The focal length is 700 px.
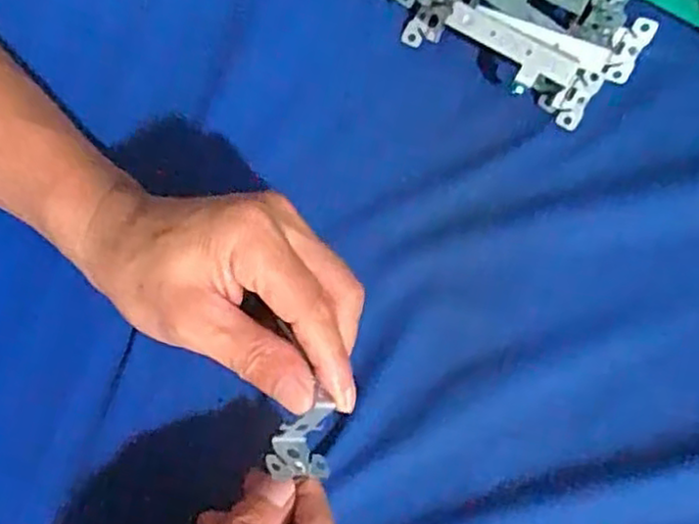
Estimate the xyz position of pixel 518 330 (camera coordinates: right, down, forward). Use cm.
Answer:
(8.2, 3.6, 36.1)

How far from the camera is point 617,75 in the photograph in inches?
16.01

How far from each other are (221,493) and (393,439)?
0.292 feet

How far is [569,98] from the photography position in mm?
403

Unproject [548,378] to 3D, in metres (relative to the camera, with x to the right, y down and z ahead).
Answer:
(0.097, 0.059, 0.359)

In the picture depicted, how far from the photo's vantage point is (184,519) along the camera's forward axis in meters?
0.318

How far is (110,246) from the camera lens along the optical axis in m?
0.289

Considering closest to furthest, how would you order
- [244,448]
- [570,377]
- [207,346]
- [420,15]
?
1. [207,346]
2. [244,448]
3. [570,377]
4. [420,15]

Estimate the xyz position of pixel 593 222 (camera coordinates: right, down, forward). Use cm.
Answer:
(12.3, -1.8, 38.5)

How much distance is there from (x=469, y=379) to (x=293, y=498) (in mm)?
113

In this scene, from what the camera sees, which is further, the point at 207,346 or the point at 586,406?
the point at 586,406

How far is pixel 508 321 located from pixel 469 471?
77 millimetres

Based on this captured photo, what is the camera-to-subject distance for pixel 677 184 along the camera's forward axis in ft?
1.304

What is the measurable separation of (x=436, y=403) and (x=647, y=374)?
4.10 inches

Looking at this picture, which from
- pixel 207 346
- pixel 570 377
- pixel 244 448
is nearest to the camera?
pixel 207 346

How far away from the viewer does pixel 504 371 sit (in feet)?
1.172

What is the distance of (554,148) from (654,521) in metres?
0.196

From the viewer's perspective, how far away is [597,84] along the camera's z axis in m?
0.405

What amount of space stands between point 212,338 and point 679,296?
241 mm

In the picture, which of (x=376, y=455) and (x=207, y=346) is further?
(x=376, y=455)

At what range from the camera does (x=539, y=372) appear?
359mm

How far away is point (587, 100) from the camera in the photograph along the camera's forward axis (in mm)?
407

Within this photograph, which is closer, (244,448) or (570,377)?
(244,448)
